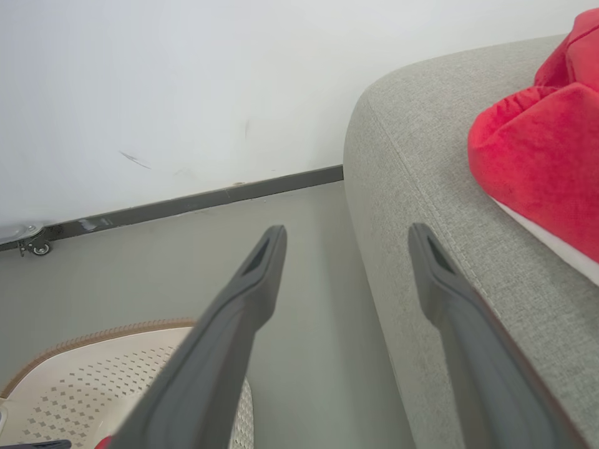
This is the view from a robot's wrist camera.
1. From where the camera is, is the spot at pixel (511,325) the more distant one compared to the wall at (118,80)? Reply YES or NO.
NO.
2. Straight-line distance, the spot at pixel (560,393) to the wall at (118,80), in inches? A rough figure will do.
Roughly 32 inches.
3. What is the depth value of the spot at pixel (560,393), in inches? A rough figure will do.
Roughly 5 inches.
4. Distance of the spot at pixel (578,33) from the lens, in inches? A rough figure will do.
Roughly 7 inches.
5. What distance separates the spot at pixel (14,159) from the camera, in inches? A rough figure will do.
Roughly 30 inches.
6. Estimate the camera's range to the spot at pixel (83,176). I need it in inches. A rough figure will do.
Roughly 32 inches.
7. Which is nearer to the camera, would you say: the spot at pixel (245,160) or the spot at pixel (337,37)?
The spot at pixel (337,37).
